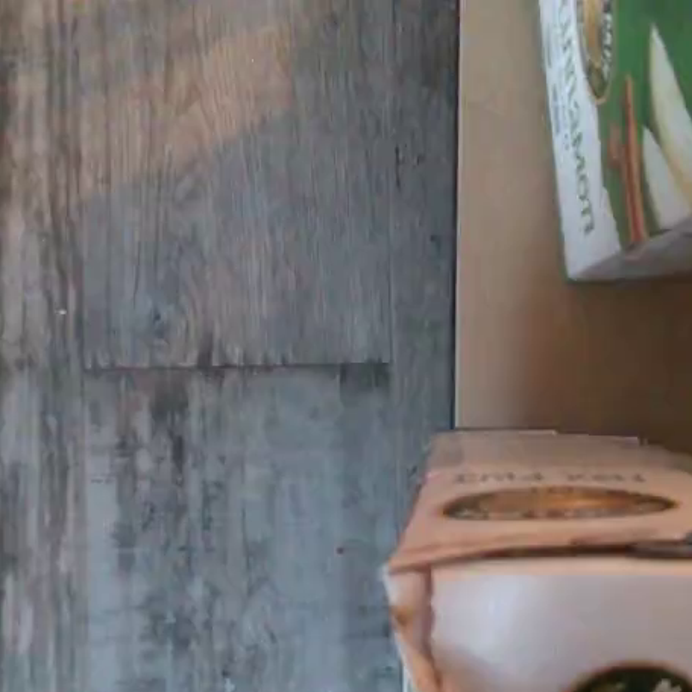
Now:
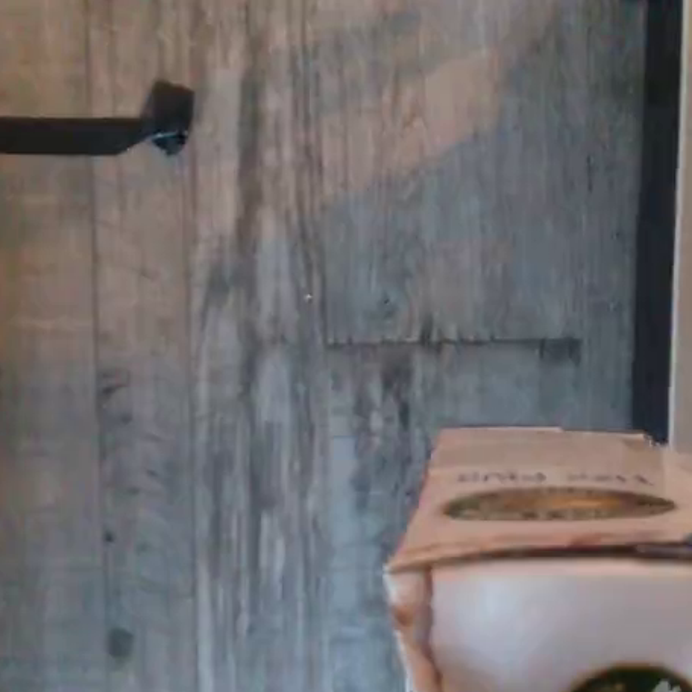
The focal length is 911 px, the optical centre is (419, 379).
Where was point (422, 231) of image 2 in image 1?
[200, 234]
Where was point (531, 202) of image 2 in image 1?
[330, 201]
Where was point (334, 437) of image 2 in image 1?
[93, 481]
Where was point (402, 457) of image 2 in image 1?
[176, 505]
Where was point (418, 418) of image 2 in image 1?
[194, 457]
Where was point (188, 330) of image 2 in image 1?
out of view
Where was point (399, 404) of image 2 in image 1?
[173, 440]
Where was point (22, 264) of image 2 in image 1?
out of view
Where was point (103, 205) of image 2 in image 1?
out of view
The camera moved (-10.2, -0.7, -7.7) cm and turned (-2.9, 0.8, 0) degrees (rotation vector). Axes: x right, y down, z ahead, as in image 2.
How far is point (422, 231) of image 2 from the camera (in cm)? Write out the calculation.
Match in image 1: (200, 234)
Lens distortion: small
Corrected for the turn = (200, 234) rotated by (2.9, -0.8, 0) degrees = (184, 186)
Parallax in x = 184 - 422 = -238 px
Pixels from centre = 184 - 419 = -235 px
Depth = (focal length × move right - pixels from centre × move ahead) / parallax = (911 × (-10.2) - (-235) × (-7.7)) / (-238) = (-9292.2 - 1809.5) / (-238) = -11101.7 / (-238) = 46.6 cm
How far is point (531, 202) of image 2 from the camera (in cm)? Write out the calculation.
Match in image 1: (330, 201)
Lens distortion: small
Corrected for the turn = (330, 201) rotated by (2.9, -0.8, 0) degrees = (316, 152)
Parallax in x = 316 - 531 = -215 px
Pixels from centre = 316 - 419 = -103 px
Depth = (focal length × move right - pixels from centre × move ahead) / parallax = (911 × (-10.2) - (-103) × (-7.7)) / (-215) = (-9292.2 - 793.1) / (-215) = -10085.3 / (-215) = 46.9 cm
